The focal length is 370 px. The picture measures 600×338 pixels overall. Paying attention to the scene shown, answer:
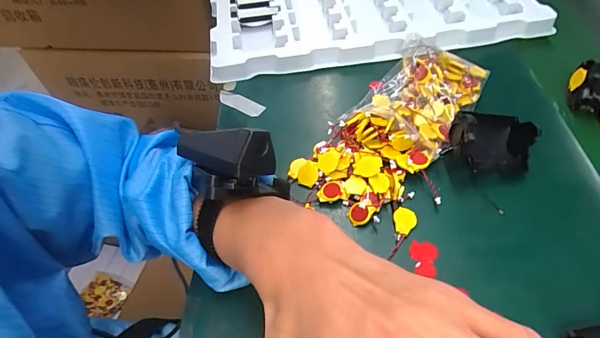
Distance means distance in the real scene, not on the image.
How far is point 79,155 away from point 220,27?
0.28 metres

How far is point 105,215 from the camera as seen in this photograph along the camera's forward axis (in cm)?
29.2

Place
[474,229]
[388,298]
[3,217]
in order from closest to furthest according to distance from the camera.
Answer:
[388,298], [3,217], [474,229]

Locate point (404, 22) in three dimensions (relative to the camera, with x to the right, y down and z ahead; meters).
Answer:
(0.131, -0.182, 0.457)

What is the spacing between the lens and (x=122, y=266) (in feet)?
2.85

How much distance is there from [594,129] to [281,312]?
0.39 metres

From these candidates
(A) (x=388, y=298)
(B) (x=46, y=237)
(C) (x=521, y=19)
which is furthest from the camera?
(C) (x=521, y=19)

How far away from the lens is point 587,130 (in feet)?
1.25

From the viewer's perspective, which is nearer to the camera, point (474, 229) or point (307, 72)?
point (474, 229)

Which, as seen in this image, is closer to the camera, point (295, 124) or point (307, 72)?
point (295, 124)

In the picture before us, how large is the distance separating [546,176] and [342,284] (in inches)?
10.55

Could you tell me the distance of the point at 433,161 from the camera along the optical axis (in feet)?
1.12

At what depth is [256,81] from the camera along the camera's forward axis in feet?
1.46

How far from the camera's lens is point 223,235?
0.24m

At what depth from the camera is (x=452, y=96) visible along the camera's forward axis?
384 millimetres

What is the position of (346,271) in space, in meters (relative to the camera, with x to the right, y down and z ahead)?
(0.023, 0.051, 0.180)

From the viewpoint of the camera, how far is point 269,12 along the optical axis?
0.51 meters

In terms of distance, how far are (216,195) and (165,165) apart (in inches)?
2.64

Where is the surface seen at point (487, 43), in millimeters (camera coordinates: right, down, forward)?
(231, -154, 451)

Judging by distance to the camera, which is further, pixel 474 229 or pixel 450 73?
pixel 450 73

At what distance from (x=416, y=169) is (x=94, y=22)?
0.78 metres

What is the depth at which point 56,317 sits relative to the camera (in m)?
0.29

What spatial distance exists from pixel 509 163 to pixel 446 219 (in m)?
0.09
